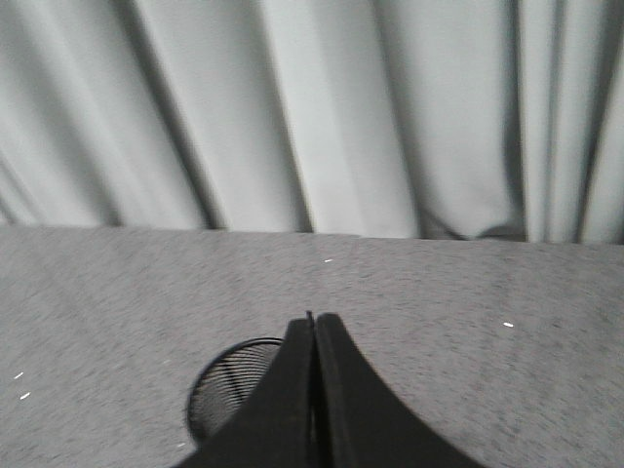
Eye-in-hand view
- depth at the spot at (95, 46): 50.7 cm
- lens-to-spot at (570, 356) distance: 39.3 cm
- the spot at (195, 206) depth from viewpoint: 64.5 cm
